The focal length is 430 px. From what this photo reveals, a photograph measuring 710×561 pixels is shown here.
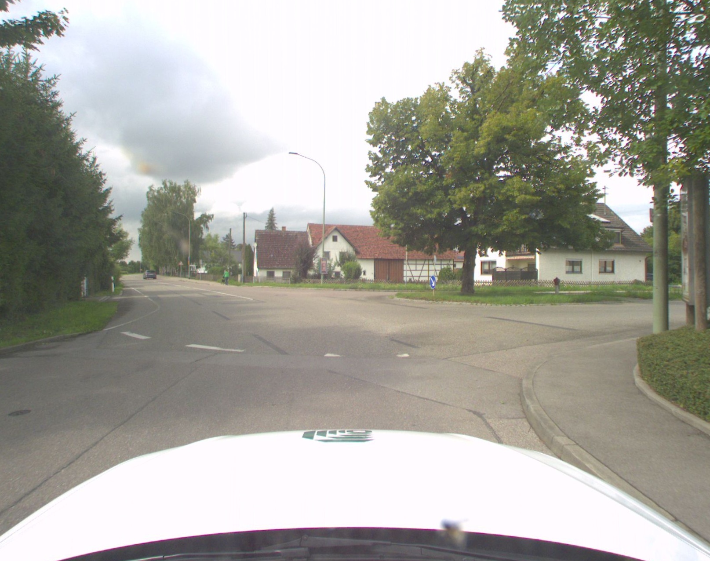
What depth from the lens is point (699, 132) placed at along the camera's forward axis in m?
3.71

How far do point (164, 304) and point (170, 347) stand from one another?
1182cm

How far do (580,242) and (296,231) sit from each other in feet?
143

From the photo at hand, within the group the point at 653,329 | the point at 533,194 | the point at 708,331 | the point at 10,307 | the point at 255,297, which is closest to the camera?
the point at 708,331

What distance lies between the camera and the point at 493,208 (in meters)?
21.3

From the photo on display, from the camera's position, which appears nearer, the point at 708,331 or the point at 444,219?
the point at 708,331

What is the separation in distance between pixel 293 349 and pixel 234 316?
19.8ft

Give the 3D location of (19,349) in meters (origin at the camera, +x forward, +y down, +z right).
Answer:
(8.14, 1.36, -6.68)

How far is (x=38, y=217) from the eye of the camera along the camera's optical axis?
1116 cm

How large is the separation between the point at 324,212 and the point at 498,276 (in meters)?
17.7

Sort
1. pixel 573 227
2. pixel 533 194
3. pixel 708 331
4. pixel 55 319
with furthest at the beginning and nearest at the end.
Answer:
pixel 573 227
pixel 533 194
pixel 55 319
pixel 708 331

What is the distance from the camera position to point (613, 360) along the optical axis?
635cm

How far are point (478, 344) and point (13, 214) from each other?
10.5m

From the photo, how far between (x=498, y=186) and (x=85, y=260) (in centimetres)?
1763

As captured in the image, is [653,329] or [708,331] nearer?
[708,331]

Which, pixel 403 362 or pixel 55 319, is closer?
pixel 403 362

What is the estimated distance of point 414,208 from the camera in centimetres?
1886

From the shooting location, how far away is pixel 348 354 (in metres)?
7.59

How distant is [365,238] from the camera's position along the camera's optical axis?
198ft

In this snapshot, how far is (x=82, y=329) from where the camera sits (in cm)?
1106

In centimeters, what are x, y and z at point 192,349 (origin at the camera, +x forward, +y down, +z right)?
(817, 132, -318)

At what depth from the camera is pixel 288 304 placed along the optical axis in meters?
17.8

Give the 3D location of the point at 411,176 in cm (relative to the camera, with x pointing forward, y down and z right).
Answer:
(1906, -459, 245)
